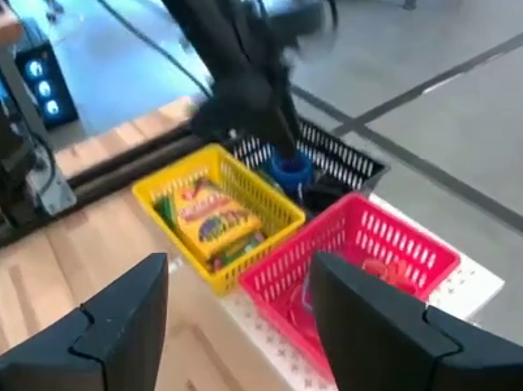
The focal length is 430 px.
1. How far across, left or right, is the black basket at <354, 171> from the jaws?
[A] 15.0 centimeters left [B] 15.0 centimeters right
[B]
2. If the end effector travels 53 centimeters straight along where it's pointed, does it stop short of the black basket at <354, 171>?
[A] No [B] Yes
[A]
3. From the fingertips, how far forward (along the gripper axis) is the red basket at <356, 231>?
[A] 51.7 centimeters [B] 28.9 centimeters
[B]
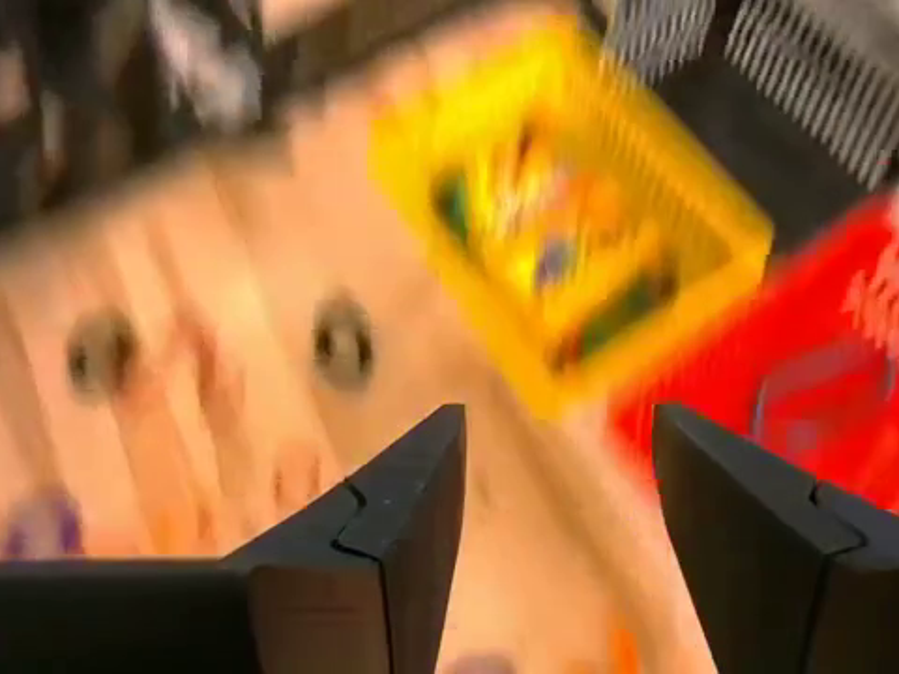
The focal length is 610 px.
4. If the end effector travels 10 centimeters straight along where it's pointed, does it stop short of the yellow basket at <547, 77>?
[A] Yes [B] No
[A]
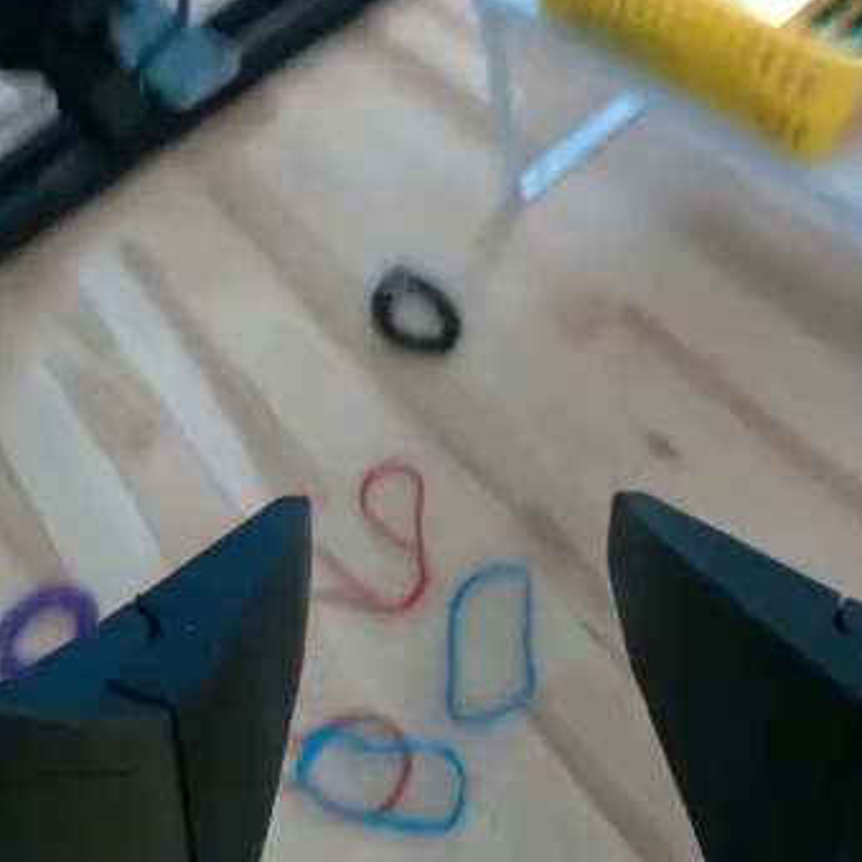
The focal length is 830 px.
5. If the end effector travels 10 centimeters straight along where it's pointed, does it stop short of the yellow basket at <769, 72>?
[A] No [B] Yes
[B]
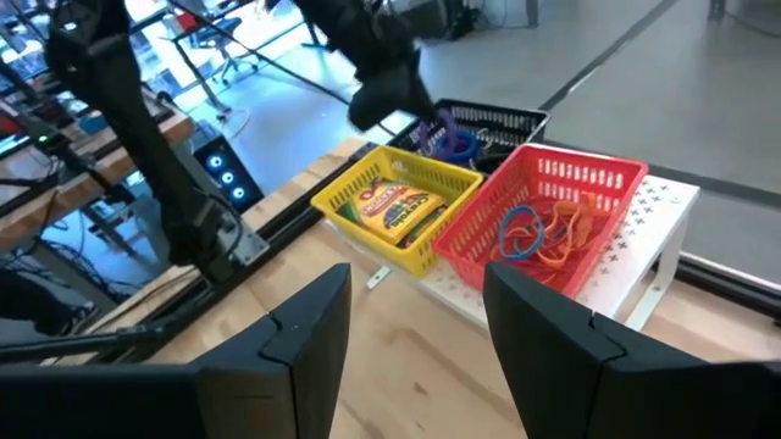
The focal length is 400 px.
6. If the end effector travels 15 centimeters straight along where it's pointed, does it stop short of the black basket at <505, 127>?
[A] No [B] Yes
[B]
